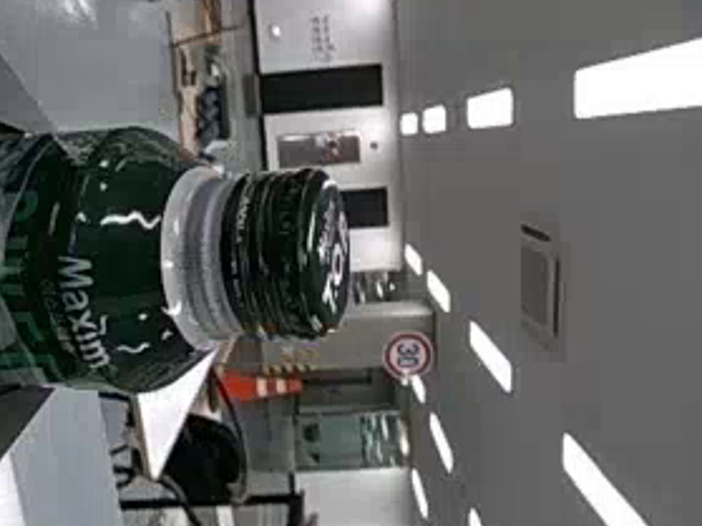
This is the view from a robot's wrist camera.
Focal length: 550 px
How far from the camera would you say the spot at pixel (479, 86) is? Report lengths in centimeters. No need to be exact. About 562 centimeters from the camera.
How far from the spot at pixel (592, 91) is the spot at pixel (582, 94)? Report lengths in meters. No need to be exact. About 0.11 meters apart.
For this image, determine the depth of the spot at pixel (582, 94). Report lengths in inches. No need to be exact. Close to 135 inches.
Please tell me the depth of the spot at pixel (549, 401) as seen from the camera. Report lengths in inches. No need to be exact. Roughly 168 inches.
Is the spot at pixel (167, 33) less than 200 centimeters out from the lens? No.
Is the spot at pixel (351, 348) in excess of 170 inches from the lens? Yes.
